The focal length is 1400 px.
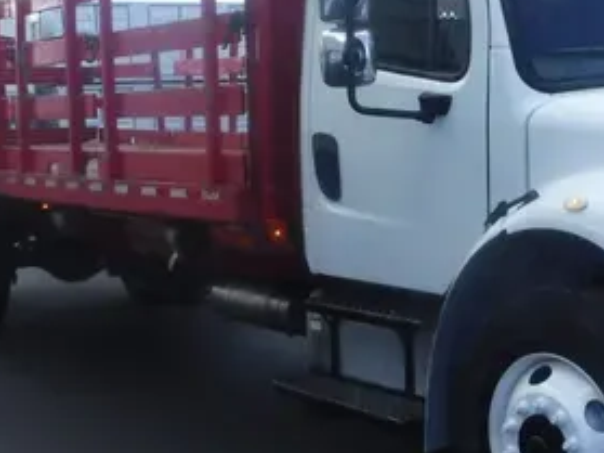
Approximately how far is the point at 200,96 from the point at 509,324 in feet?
6.93

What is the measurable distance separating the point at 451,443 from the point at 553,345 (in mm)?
688

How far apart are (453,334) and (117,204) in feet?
8.21

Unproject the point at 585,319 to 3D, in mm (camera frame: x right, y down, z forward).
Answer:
(861, 284, 4199)

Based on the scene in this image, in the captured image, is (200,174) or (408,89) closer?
(408,89)

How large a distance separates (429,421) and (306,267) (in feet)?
4.27

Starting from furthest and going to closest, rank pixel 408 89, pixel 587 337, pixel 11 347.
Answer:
pixel 11 347 > pixel 408 89 > pixel 587 337

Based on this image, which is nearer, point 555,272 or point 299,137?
point 555,272

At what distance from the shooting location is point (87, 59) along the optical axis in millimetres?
7090

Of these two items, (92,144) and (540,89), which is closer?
(540,89)

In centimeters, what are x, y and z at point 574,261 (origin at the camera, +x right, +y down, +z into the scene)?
(86, 11, 436)

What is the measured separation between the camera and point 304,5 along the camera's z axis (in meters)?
5.74

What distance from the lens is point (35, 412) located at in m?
7.52

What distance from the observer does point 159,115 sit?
21.0 feet

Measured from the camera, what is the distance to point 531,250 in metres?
4.51

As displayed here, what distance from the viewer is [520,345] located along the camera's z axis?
446cm

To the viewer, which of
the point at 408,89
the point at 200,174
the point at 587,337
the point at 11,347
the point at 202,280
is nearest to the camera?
the point at 587,337

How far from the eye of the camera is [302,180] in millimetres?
5778

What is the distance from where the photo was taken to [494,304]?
4.62 m

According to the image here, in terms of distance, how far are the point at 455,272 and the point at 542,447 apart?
2.83 ft

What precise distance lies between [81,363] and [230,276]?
8.09 ft

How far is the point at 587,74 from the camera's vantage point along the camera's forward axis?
4.75 m

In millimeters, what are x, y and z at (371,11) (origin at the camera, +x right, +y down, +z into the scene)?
(248, -769, 5005)
